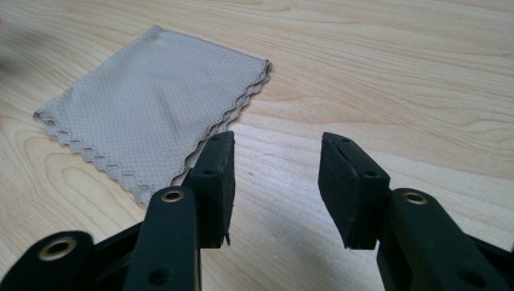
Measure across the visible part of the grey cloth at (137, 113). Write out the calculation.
Actual size: about 13.0 cm
Endpoints: (89, 162), (208, 43)
Apparent size = sqrt((208 - 89)^2 + (162 - 43)^2) = 168 px
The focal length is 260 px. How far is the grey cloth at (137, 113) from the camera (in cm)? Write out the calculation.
Distance from the camera = focal length * actual size / apparent size = 260 * 13.0 / 168 = 20.1 cm
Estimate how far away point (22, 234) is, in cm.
14.8
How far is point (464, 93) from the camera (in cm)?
16.5
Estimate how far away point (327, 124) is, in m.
0.164
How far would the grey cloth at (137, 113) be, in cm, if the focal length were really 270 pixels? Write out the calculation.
Distance from the camera = focal length * actual size / apparent size = 270 * 13.0 / 168 = 20.9 cm
